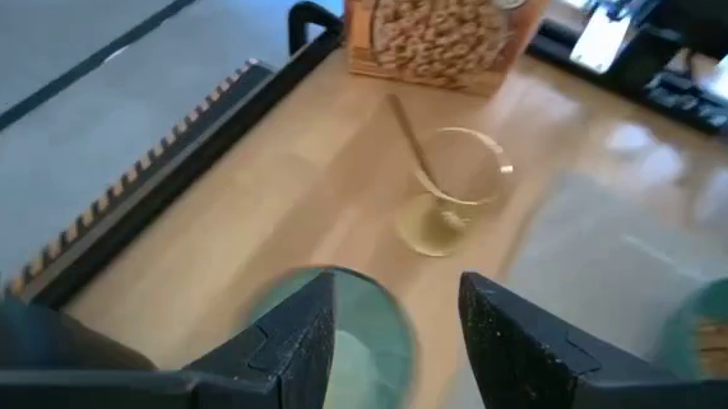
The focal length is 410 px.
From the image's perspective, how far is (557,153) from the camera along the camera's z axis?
512 millimetres

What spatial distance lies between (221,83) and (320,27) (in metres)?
1.230

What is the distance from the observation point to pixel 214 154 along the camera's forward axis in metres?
0.439

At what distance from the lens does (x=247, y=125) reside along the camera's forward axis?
0.469 metres

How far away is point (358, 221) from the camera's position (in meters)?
0.428

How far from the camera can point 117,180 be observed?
1345mm

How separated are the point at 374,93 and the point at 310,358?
48.9 centimetres

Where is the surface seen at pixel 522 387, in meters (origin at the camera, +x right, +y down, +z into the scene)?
(0.028, 0.032, 0.072)

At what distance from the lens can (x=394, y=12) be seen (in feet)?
1.569

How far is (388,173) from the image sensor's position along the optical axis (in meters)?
0.466

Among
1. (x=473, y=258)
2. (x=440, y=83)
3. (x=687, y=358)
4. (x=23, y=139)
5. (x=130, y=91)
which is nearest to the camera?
(x=687, y=358)

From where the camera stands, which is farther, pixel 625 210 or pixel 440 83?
pixel 440 83

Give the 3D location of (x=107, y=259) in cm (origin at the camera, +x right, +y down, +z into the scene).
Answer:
(-23.3, 5.0, 36.7)

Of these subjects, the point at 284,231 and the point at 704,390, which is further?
the point at 284,231

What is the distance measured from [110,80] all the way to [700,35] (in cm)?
179.7

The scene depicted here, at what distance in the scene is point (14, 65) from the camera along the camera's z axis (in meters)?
1.571

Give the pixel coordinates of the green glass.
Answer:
[352,345]

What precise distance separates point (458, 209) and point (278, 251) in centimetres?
17.5
